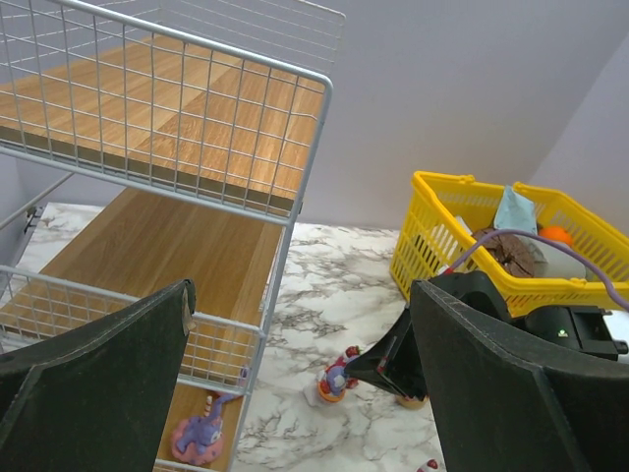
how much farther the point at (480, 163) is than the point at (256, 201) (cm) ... 77.2
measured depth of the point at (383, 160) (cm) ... 91.3
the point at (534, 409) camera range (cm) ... 6.5
